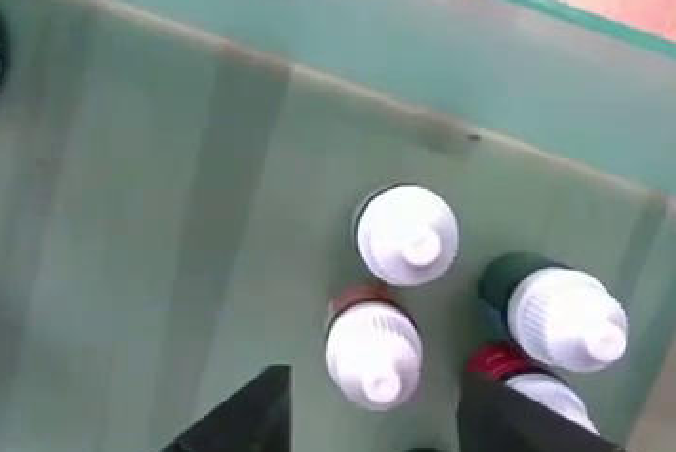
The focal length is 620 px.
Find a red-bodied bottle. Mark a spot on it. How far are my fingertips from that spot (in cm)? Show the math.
Where the fingertips would meet: pixel (388, 402), depth ≈ 11.0 cm
Red-bodied bottle: pixel (372, 349), depth ≈ 10.2 cm
Ahead = object depth − fingertip depth = 10.2 − 11.0 = -0.8 cm
Right of the fingertips ≈ -0.3 cm
Down from the fingertips ≈ -1.0 cm
Total distance = √(ahead² + right² + down²) = √((-0.8)² + (-0.3)² + (-1.0)²) = 1.3 cm
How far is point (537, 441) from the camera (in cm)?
7.6
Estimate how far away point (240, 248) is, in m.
0.14
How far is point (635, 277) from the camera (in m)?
0.14
